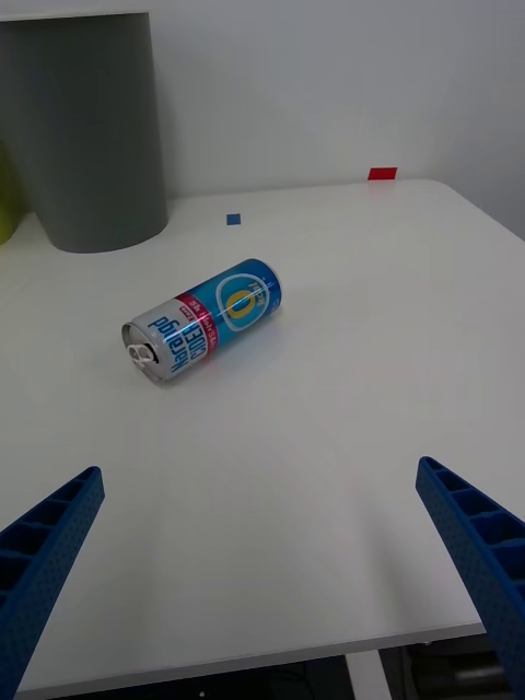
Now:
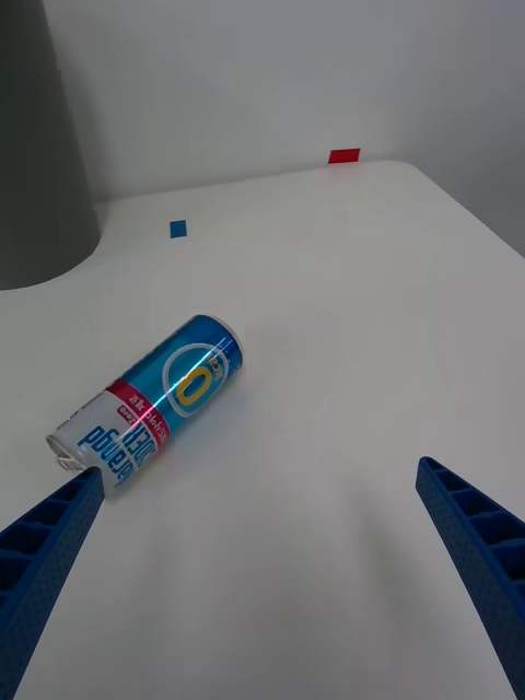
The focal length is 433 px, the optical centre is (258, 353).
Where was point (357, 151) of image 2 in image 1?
[394, 170]
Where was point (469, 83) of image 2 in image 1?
[498, 115]
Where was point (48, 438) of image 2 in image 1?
[125, 324]
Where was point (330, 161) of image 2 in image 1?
[370, 177]
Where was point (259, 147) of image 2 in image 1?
[308, 161]
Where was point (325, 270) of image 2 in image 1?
[357, 251]
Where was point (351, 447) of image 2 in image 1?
[367, 366]
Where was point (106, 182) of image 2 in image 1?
[176, 183]
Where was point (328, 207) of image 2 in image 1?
[365, 209]
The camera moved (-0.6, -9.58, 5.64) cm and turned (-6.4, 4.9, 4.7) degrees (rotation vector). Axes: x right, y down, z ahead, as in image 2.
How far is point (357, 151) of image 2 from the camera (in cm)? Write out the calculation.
Same point in image 1: (394, 170)
Lens distortion: small
Corrected for the turn = (394, 170) rotated by (6.4, -4.9, -4.7) degrees = (343, 105)
Parallax in y = 105 - 151 = -46 px
Pixels from centre = 105 - 353 = -248 px
Depth = (focal length * move down - pixels from centre * move ahead) / parallax = (433 * (-9.58) - (-248) * 5.64) / (-46) = (-4148.14 - (-1398.72)) / (-46) = -2749.42 / (-46) = 59.8 cm
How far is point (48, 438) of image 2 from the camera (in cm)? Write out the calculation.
Same point in image 1: (125, 324)
Lens distortion: small
Corrected for the turn = (125, 324) rotated by (6.4, -4.9, -4.7) degrees = (77, 286)
Parallax in y = 286 - 438 = -152 px
Pixels from centre = 286 - 353 = -67 px
Depth = (focal length * move down - pixels from centre * move ahead) / parallax = (433 * (-9.58) - (-67) * 5.64) / (-152) = (-4148.14 - (-377.88)) / (-152) = -3770.26 / (-152) = 24.8 cm
